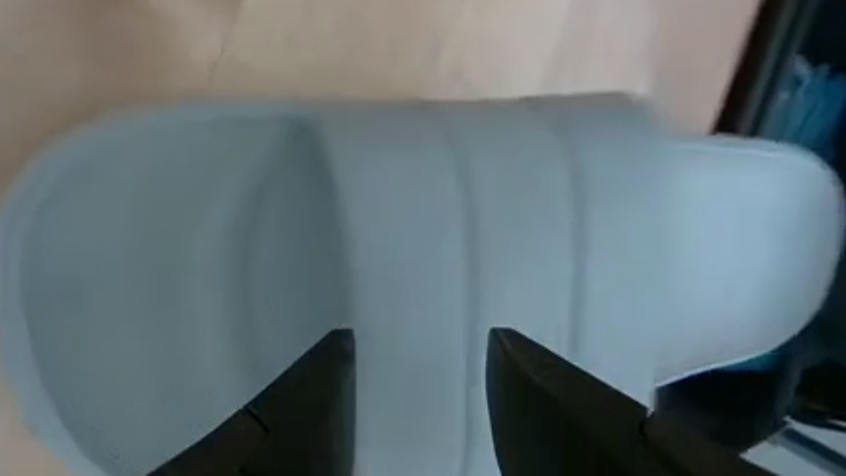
Query: What distance lies between the wide strap located at (478, 218) and the tips of the gripper?
Result: Approximately 3.2 centimeters.
